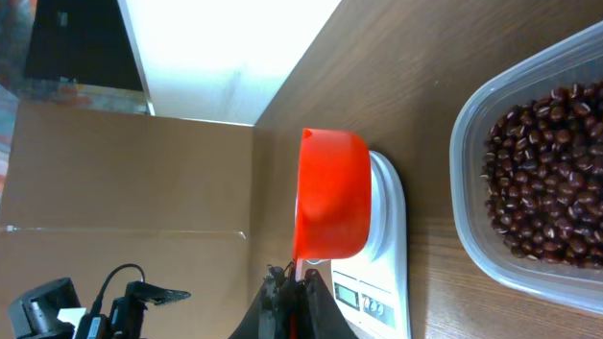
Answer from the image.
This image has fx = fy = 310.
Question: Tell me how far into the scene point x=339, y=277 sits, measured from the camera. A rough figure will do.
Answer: 439 mm

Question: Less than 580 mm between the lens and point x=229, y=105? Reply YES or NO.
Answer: NO

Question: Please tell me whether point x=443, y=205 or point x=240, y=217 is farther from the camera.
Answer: Point x=240, y=217

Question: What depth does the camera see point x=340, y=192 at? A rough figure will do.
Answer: 99 mm

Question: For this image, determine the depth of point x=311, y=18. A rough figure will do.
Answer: 605 mm

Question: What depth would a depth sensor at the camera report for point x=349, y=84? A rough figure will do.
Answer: 497 mm

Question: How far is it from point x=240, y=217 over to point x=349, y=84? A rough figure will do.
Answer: 791 mm

